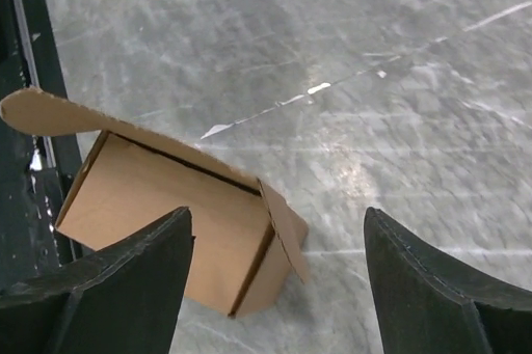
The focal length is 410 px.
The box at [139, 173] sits 10.3 cm from the gripper's fingertips.
